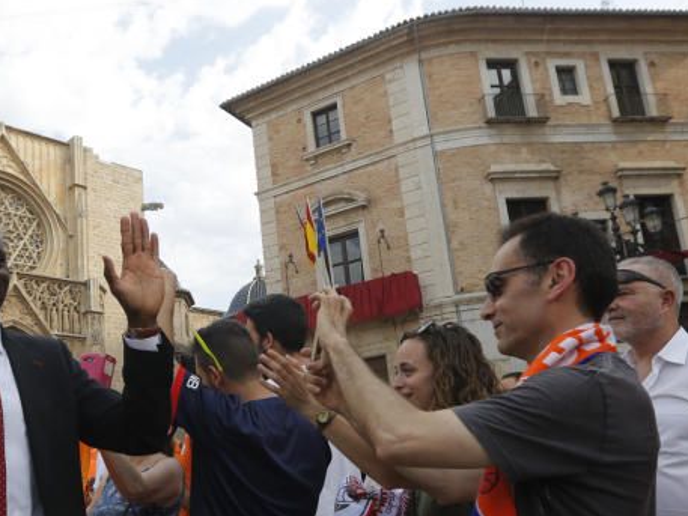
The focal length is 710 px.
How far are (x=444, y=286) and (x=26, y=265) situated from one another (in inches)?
707

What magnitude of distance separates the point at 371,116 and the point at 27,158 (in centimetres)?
1675

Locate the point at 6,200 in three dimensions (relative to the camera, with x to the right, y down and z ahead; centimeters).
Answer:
(-1352, -231, 2697)

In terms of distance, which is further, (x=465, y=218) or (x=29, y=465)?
(x=465, y=218)

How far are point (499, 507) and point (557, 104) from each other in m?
18.0

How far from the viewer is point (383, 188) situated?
17780 mm

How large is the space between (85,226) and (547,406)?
28.9 metres

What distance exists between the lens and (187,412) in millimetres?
2349

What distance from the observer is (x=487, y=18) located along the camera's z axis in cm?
1839

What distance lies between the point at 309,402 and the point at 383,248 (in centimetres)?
1519

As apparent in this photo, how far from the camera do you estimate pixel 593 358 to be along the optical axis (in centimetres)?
178

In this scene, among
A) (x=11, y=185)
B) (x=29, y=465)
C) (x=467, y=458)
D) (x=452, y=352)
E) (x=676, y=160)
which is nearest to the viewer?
(x=467, y=458)

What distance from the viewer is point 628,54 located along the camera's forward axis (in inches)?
767

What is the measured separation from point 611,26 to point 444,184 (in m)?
6.23

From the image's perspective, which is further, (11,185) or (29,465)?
(11,185)

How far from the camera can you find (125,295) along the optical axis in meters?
1.91

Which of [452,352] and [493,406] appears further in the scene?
[452,352]

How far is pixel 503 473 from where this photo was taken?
1.55 m

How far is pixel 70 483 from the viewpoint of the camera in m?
1.96

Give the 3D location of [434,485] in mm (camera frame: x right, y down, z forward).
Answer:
(254, 662, 2045)

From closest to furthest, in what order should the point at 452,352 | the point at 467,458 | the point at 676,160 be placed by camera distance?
the point at 467,458
the point at 452,352
the point at 676,160

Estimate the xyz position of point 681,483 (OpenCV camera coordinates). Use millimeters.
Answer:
(1188, 818, 2655)

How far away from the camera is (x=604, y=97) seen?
1887cm
